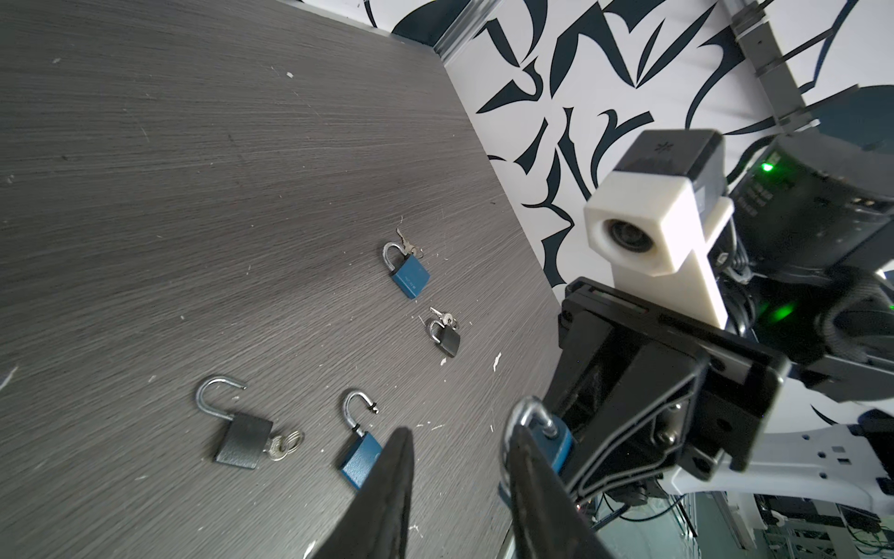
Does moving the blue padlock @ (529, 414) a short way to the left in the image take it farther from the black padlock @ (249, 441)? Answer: no
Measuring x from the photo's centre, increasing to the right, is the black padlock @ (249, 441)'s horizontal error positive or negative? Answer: negative
